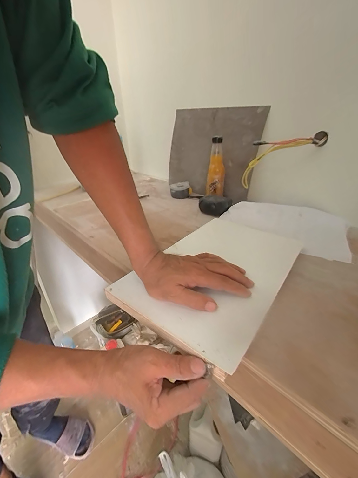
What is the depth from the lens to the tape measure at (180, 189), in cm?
77.0
